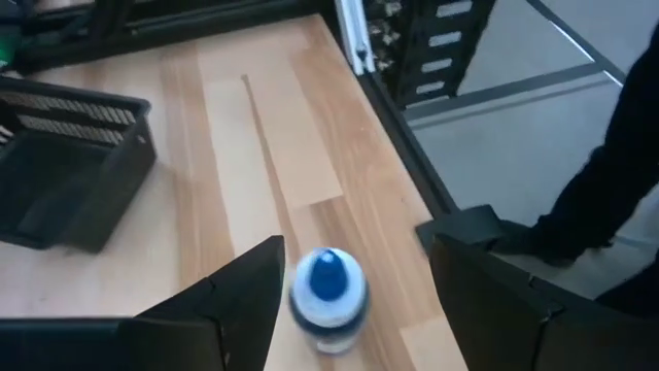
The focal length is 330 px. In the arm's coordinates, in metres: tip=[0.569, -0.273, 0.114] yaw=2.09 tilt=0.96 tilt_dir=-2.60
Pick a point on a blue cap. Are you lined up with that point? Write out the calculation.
Blue cap: at (328, 291)
Spot straight below the gripper: (360, 268)
Gap right in the image ≈ -0.012 m
Gap up in the image ≈ -0.009 m
Image right, in the arm's axes = (cos(yaw), sin(yaw)) = (cos(2.09), sin(2.09)) = (-0.496, 0.868)
Image up, in the arm's axes = (-sin(yaw), cos(yaw)) = (-0.868, -0.496)
Move = gap right × image right + gap up × image up = -0.012 × (-0.496, 0.868) + (-0.009) × (-0.868, -0.496) = (0.014, -0.006) m
New position = tip + move = (0.569, -0.273) + (0.014, -0.006) = (0.583, -0.279) m
Length of the move = √(0.014² + (-0.006)²) = 0.015 m
Lined up (within 0.02 m)? 0.015 < 0.02, so yes
